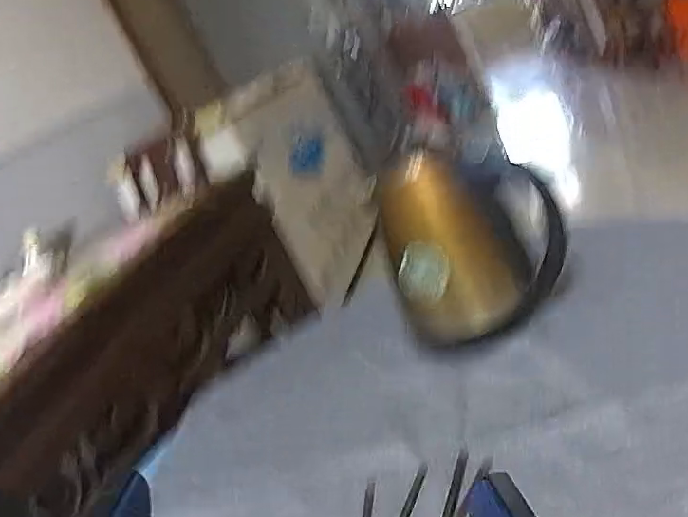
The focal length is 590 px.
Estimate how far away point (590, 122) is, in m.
2.82
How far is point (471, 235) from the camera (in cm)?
56.5
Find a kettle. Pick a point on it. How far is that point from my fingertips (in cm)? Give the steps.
Where the fingertips would meet: at (306, 484), depth ~ 12.9 cm
Kettle: at (468, 277), depth ~ 57.5 cm
Ahead = object depth - fingertip depth = 57.5 - 12.9 = 44.6 cm
Right of the fingertips ~ 16.8 cm
Down from the fingertips ~ -8.4 cm
Straight-line distance = sqrt(ahead**2 + right**2 + down**2) = sqrt(44.6**2 + 16.8**2 + (-8.4)**2) = 48.4 cm
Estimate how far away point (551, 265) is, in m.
0.58
